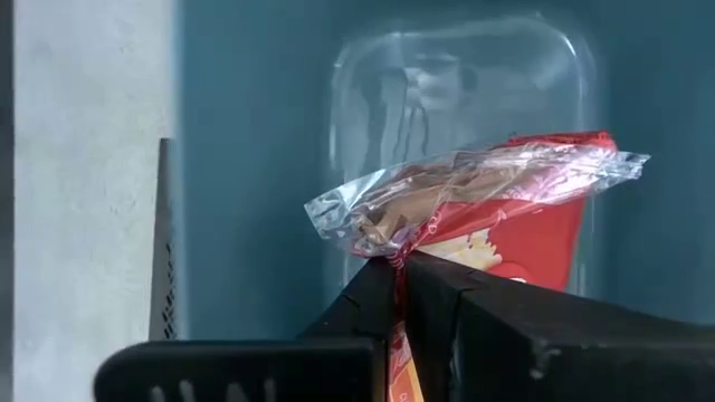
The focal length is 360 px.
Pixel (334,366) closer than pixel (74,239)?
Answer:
yes
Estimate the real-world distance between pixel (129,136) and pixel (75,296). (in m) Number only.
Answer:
0.128
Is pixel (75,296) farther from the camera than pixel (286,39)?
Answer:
yes
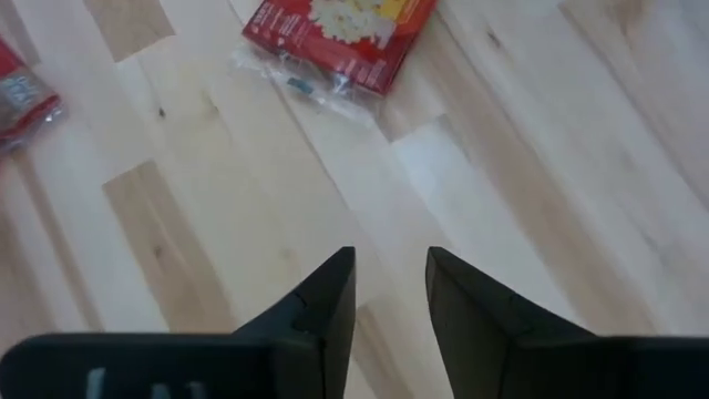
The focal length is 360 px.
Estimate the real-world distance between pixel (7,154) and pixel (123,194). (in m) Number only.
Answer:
0.083
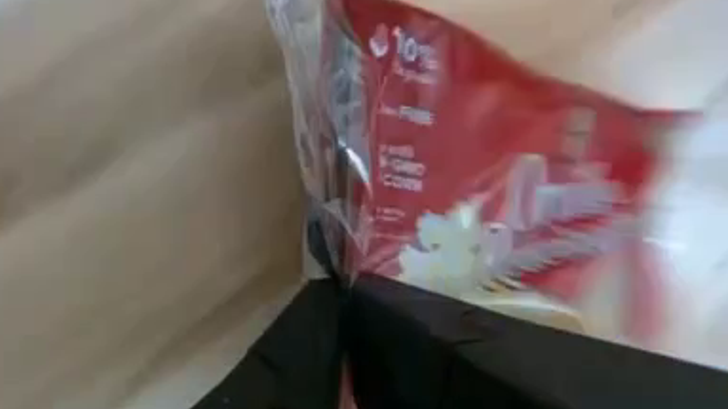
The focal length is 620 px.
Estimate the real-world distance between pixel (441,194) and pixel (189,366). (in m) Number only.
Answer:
0.074
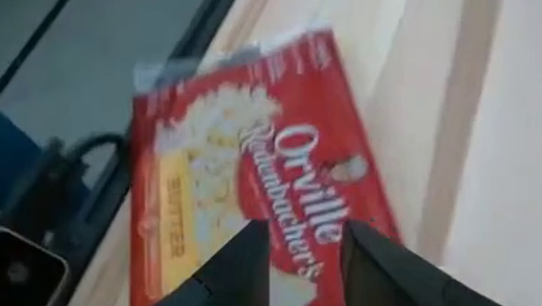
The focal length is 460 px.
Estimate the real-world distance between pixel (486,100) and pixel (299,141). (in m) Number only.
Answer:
0.080
